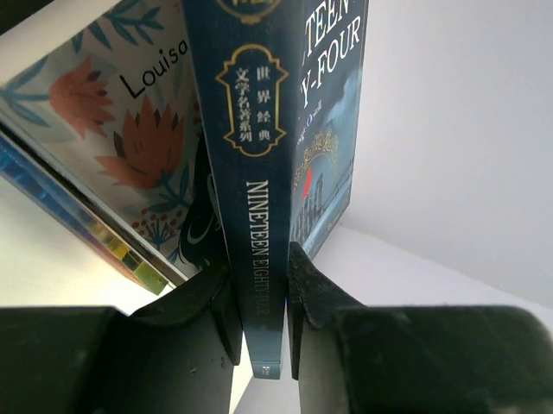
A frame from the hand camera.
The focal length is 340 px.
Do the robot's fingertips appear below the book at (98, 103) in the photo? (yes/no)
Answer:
yes
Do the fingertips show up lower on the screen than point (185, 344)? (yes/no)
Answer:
no
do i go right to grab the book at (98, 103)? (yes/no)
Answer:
no
